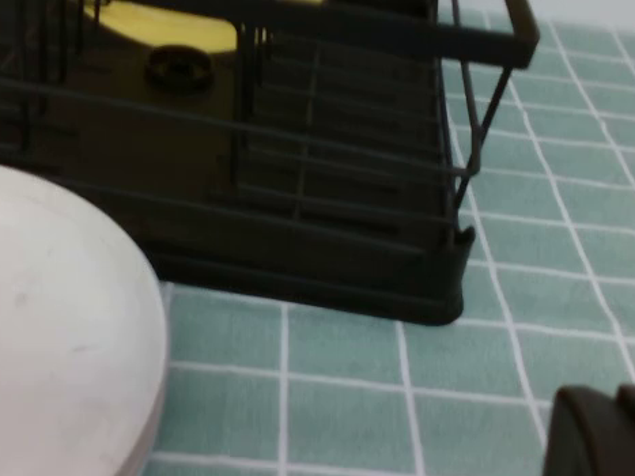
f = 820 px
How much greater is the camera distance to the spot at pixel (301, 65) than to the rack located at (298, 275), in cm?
roughly 13.0 centimetres
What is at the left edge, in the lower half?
It is a smooth white object with a rounded edge, like a plate or lid, only partly in view.
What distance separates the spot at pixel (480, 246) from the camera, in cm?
roughly 40.0 centimetres
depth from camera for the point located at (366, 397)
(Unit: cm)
roughly 31.6 centimetres
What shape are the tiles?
The tiles are four-sided, laid out in a grid.
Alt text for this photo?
A black rack and a round white item sit on a green tiled surface with pale grout lines.
